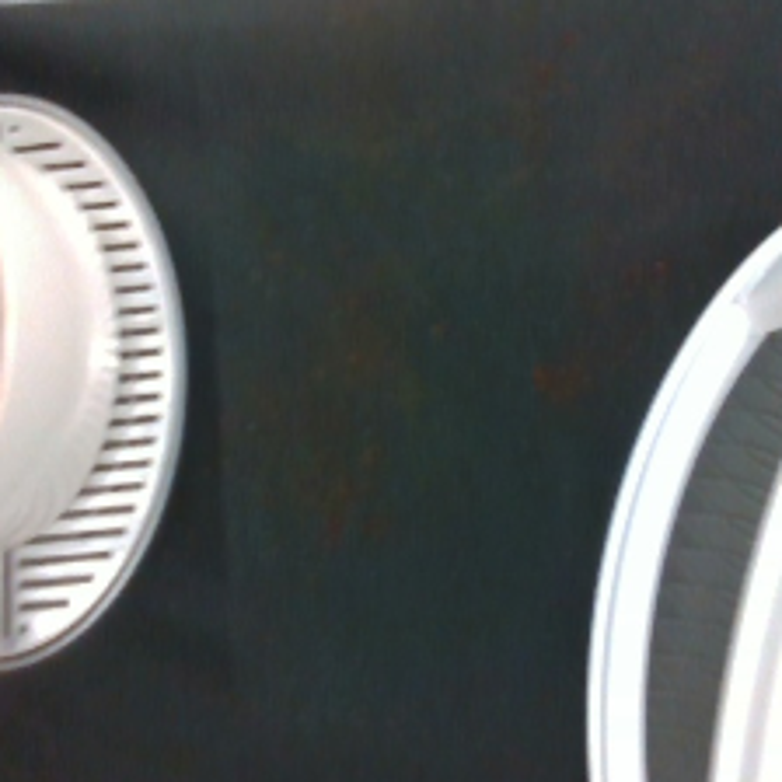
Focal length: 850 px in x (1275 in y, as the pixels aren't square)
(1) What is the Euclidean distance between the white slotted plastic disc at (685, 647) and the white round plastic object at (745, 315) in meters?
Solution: 0.089 metres
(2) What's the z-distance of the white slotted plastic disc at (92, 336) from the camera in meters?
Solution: 0.321 metres
